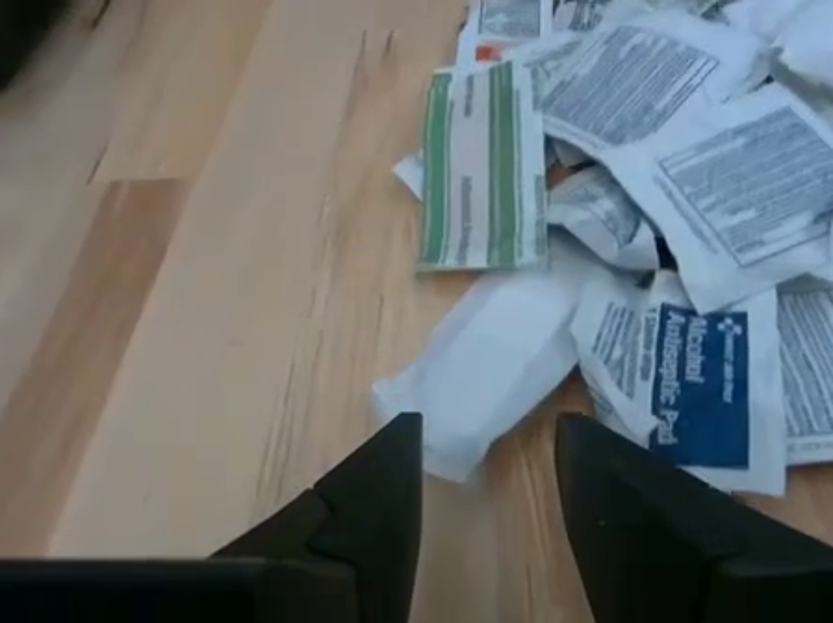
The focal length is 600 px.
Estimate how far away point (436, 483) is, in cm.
12.4
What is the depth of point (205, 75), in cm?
22.4
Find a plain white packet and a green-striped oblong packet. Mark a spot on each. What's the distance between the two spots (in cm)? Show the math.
Plain white packet: at (479, 362), depth ~ 13.1 cm
Green-striped oblong packet: at (483, 165), depth ~ 16.3 cm
Difference across the image ~ 5.2 cm
Depth difference = 16.3 - 13.1 = 3.2 cm
Distance = sqrt(difference across the image**2 + depth difference**2) = sqrt(5.2**2 + 3.2**2) = 6.1 cm
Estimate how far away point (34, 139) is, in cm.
21.3
